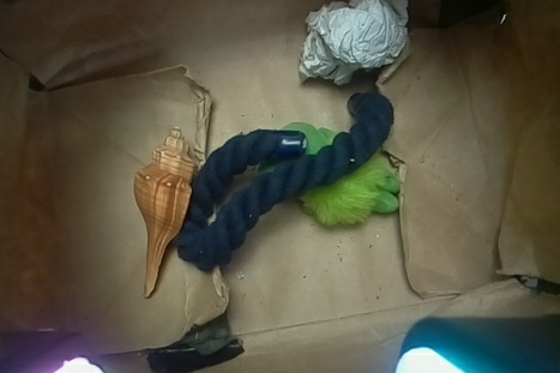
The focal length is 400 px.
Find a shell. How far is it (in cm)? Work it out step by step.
Location: (163, 181)
Opposite edges: (143, 284), (173, 128)
Span in the image = √((173 - 143)² + (284 - 128)²) = 159 px
Real span ≈ 8.6 cm
Depth = focal length × real span / span in the image = 400 × 8.6 / 159 = 21.6 cm
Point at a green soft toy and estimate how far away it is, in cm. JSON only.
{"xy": [368, 192], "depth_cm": 19.9}
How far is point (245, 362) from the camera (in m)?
0.21
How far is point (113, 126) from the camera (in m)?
0.23
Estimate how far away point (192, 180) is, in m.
0.21
